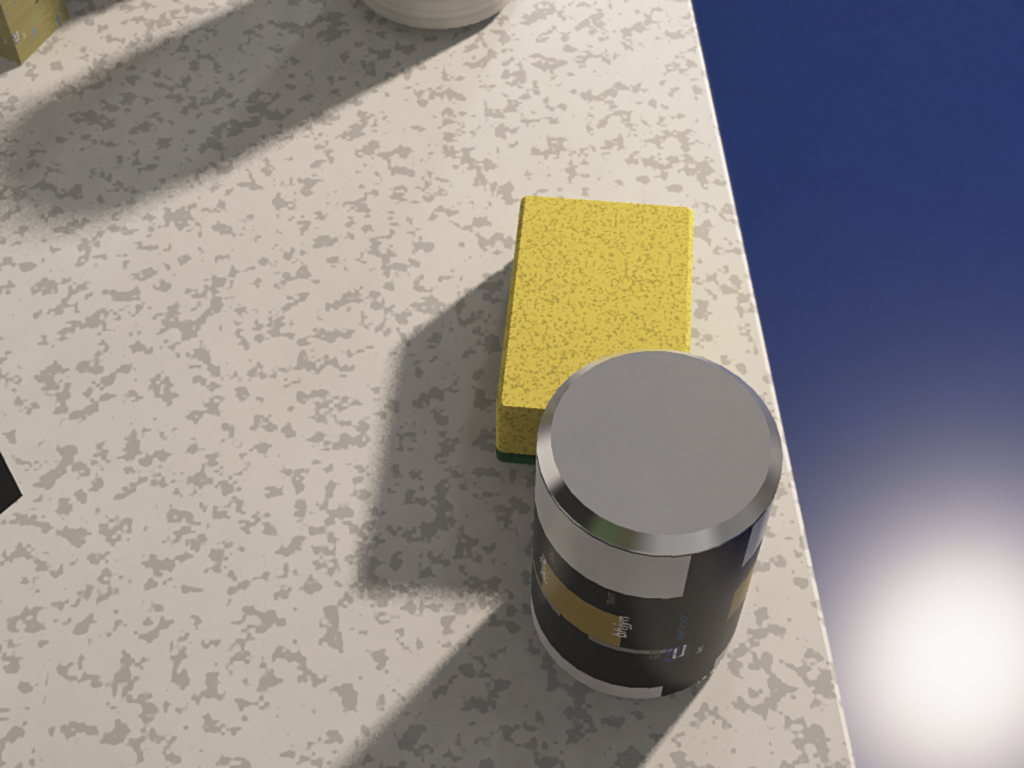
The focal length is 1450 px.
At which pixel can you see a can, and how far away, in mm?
(649,518), 418 mm

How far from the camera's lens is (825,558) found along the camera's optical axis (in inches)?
61.35

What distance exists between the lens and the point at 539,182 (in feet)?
2.119

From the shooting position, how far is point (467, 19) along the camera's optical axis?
69.5 cm

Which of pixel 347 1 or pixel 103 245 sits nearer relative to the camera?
pixel 103 245

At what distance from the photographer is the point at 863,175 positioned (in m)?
1.889

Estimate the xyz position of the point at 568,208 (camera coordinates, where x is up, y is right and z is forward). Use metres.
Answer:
(0.071, 0.023, 0.588)

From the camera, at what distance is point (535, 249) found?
0.575m

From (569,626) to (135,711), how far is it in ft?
0.504

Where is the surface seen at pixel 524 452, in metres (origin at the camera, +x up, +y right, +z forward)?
(-0.026, 0.005, 0.551)

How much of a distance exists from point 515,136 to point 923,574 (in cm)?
103.6

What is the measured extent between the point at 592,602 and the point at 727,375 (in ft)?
0.269

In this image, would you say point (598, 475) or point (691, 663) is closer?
point (598, 475)

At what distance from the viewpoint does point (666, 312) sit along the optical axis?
0.557m

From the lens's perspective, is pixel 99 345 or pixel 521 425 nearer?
pixel 521 425

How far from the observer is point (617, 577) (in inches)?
17.02

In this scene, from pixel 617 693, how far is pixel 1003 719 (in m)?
1.084

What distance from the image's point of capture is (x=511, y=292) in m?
0.564
